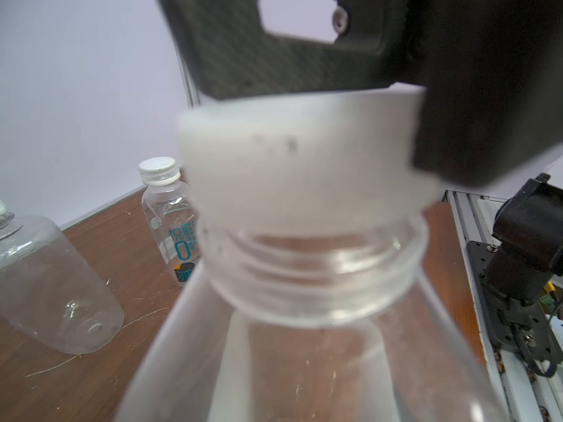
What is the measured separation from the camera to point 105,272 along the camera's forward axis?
1.256 ft

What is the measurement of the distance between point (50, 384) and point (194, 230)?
201mm

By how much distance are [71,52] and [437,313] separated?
700mm

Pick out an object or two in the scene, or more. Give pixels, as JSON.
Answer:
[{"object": "plain white bottle cap", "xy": [300, 157]}]

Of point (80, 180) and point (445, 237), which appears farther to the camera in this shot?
point (80, 180)

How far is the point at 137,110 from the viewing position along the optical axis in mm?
576

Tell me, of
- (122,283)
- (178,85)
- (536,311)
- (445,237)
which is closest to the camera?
(536,311)

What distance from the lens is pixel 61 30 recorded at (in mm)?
448

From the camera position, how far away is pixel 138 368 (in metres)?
0.259

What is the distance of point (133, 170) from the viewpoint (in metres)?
0.597

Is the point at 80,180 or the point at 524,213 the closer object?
the point at 524,213

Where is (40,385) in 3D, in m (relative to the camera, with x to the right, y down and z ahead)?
(-0.247, 0.168, 0.252)

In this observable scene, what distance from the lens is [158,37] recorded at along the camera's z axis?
58.4cm

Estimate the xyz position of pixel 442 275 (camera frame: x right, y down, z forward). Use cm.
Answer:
(24.9, 9.3, 33.9)

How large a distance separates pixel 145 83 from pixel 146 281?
43.4 centimetres

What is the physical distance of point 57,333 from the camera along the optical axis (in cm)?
26.1

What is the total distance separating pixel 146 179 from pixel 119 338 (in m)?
0.180

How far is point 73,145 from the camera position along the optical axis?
491 millimetres
